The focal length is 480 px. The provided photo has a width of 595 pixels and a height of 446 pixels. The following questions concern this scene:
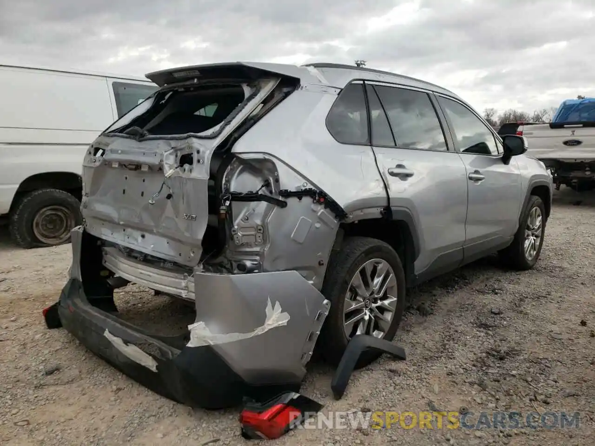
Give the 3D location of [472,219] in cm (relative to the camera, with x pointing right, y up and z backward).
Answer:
(143, 3, -395)

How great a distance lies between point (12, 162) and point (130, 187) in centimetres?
373

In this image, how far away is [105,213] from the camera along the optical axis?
9.75 ft

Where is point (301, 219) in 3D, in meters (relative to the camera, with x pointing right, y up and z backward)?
(0.02, 0.02, -2.50)

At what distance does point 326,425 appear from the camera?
8.14ft

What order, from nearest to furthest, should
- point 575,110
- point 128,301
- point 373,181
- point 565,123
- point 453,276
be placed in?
point 373,181 → point 128,301 → point 453,276 → point 565,123 → point 575,110

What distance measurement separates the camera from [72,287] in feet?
10.7

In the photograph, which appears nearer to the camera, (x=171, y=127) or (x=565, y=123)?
(x=171, y=127)

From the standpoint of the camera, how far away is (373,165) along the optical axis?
3.02 m

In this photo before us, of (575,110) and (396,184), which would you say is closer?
(396,184)

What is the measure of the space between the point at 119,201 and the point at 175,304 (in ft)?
4.72

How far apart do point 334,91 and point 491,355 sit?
2.04 metres

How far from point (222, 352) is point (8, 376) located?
1591 mm

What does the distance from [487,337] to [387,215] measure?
1308mm

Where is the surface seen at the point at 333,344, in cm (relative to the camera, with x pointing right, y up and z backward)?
(21, -71, -281)

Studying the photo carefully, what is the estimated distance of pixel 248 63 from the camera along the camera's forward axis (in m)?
2.66

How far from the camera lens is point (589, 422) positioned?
2.53 m

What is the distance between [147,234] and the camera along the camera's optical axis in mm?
2729

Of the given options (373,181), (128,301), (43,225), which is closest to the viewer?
(373,181)

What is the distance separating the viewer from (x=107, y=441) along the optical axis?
2371 mm

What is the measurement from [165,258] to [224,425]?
92cm

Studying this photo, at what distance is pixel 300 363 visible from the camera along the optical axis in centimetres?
254

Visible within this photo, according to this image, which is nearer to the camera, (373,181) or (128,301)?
(373,181)
